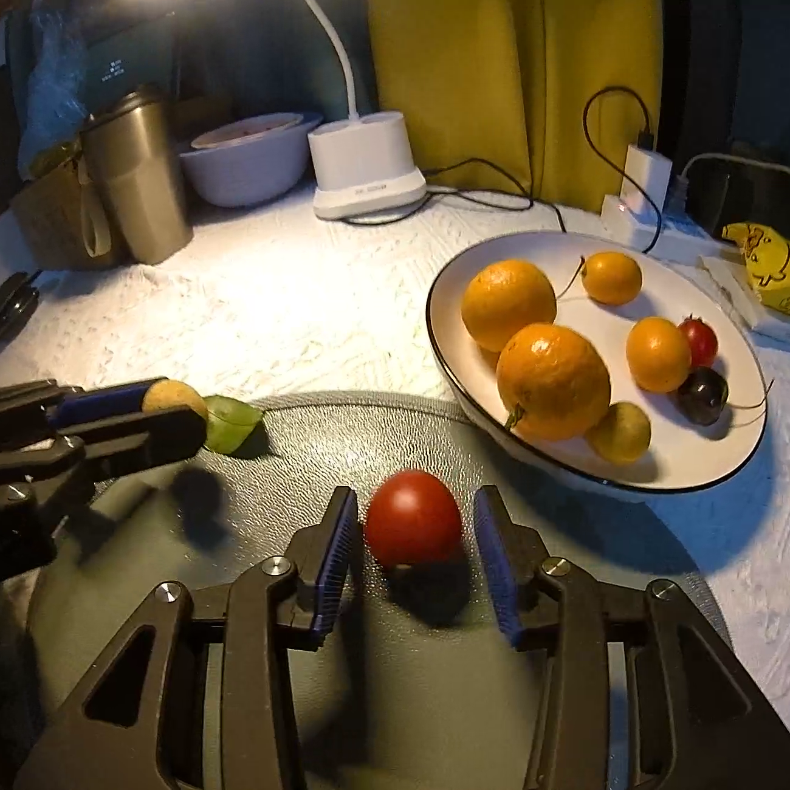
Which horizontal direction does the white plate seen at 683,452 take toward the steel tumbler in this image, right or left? left
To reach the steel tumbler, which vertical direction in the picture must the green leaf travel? up
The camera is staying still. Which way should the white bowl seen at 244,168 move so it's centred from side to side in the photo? right
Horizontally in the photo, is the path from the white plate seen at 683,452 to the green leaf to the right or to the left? left
